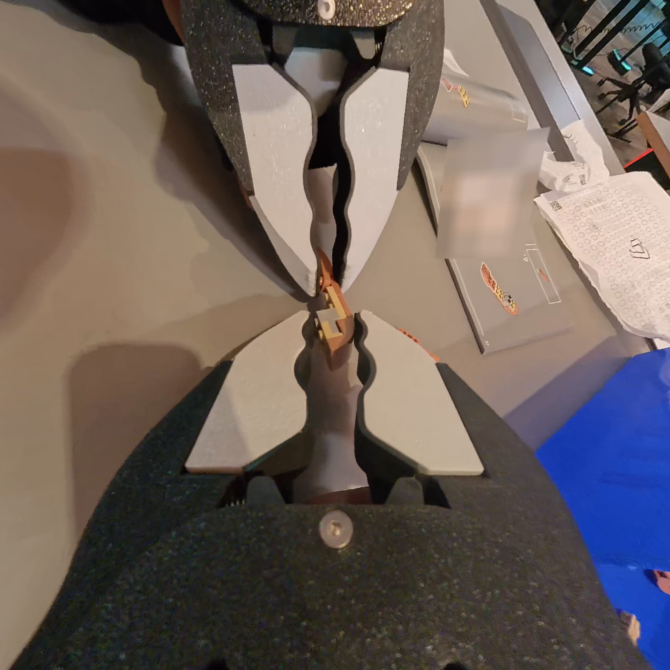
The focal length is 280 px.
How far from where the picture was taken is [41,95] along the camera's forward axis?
0.141 m

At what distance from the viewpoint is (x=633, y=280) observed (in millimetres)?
281

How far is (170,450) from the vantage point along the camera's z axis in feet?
0.217

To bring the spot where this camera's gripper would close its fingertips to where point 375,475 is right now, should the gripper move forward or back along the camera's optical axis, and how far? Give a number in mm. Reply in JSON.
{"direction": "back", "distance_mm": 69}

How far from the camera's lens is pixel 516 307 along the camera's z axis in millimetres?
233

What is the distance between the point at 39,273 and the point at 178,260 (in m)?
0.053

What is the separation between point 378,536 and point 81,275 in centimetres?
15.6

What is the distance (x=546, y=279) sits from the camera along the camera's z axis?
0.262 meters

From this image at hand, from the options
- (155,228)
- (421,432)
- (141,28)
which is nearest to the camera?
(421,432)

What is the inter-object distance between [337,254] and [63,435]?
0.448 ft

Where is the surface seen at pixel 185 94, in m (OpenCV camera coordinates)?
(-0.092, -0.148, 0.174)

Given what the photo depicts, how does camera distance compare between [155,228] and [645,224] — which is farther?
[645,224]

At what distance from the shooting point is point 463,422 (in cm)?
7.5

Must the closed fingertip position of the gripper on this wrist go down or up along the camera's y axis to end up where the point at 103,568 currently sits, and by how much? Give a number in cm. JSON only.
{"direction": "down", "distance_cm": 4.9}

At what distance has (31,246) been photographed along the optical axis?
0.122 metres

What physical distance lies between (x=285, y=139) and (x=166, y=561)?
0.130 meters

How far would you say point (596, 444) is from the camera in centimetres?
16.6

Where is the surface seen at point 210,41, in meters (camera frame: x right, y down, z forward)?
(-0.041, -0.097, 0.093)

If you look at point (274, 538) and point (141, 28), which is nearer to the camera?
point (274, 538)

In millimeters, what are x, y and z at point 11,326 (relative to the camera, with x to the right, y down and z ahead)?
(-129, -3, 112)

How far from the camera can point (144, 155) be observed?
153 mm

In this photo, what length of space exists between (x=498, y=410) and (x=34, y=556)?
240mm

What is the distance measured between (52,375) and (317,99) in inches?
6.36

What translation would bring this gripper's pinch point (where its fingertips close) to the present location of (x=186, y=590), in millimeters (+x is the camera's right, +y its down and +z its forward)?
(-22, 48, -102)

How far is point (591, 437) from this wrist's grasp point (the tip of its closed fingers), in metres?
0.180

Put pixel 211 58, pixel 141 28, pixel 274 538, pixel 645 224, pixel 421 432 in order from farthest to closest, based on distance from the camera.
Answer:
pixel 645 224 > pixel 141 28 > pixel 211 58 > pixel 421 432 > pixel 274 538

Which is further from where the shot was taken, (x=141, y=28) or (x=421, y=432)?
(x=141, y=28)
